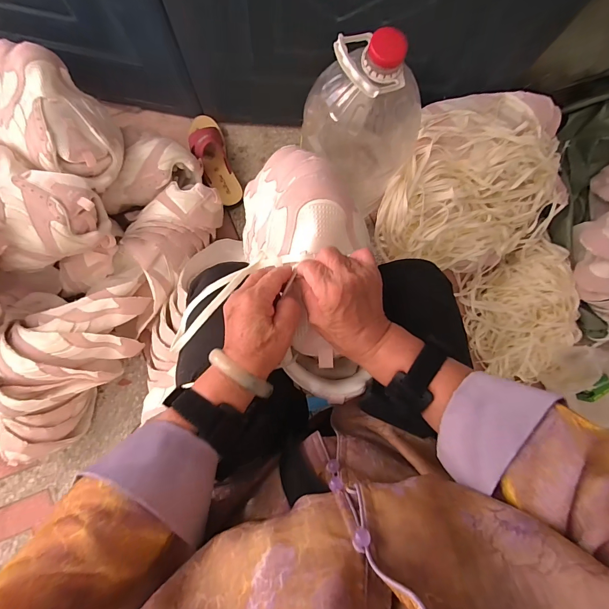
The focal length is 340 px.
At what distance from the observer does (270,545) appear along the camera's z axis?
20.5 centimetres

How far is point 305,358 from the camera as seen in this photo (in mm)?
399

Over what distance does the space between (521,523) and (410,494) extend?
0.222 ft

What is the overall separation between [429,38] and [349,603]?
77.1 cm

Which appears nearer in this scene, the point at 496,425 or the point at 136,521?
the point at 136,521

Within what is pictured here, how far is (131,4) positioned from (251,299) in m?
0.59

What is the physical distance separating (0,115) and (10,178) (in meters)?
0.12

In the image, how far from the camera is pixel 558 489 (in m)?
0.23

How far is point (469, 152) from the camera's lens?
65.4cm

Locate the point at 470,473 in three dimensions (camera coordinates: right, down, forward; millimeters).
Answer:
(131, 133, 268)

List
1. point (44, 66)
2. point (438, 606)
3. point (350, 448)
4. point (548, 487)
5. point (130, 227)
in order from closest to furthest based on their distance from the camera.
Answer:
1. point (438, 606)
2. point (548, 487)
3. point (350, 448)
4. point (44, 66)
5. point (130, 227)

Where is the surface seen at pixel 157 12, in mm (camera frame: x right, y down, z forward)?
(-240, -478, 555)

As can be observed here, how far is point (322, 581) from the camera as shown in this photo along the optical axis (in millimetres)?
174

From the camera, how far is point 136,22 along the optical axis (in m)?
0.58

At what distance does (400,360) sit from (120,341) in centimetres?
55.3

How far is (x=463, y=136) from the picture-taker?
646mm

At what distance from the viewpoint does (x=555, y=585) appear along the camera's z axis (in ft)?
0.59

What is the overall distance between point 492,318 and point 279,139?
0.69 metres

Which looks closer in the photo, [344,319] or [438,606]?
[438,606]

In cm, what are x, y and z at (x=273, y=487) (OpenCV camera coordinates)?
(-2.9, 16.8, 31.2)

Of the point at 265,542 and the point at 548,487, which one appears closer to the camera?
the point at 265,542

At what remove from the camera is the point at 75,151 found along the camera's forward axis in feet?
1.88

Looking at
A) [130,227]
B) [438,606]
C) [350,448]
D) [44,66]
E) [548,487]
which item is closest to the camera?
[438,606]
